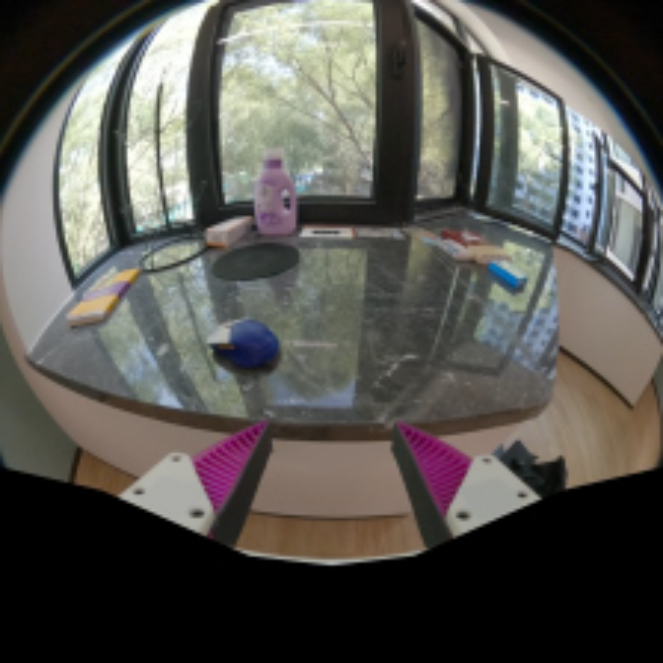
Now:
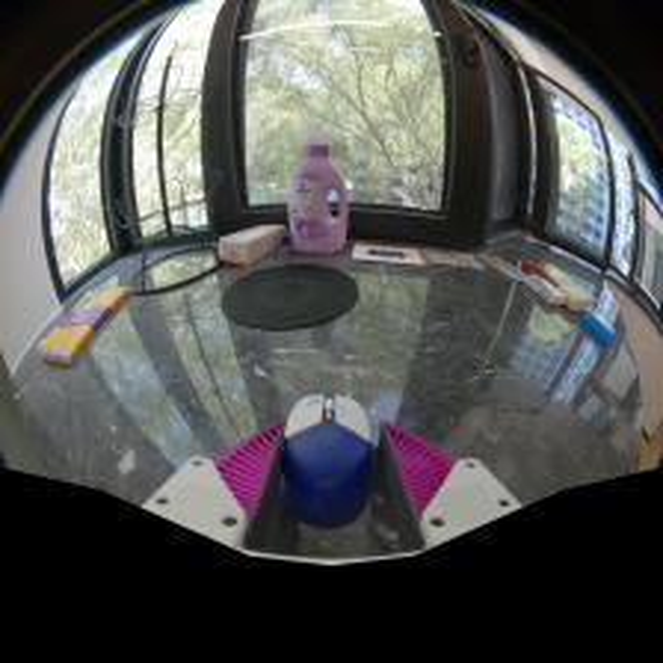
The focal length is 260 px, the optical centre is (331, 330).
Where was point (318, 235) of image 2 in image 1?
[276, 222]
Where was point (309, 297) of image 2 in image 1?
[268, 262]
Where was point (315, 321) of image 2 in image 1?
[270, 274]
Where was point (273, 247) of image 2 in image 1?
[245, 232]
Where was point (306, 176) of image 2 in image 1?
[265, 181]
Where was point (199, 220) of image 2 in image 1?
[185, 215]
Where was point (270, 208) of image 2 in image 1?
[242, 204]
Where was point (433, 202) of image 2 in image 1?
[366, 191]
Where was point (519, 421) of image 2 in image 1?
[388, 317]
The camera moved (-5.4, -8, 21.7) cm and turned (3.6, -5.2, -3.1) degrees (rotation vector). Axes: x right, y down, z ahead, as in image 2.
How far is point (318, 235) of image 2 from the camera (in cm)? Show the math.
In image 1: (276, 222)
Lens distortion: too large to triangulate
Depth ≈ 51.5 cm
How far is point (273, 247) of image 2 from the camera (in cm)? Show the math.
In image 1: (245, 232)
Lens distortion: too large to triangulate
Depth ≈ 58.0 cm
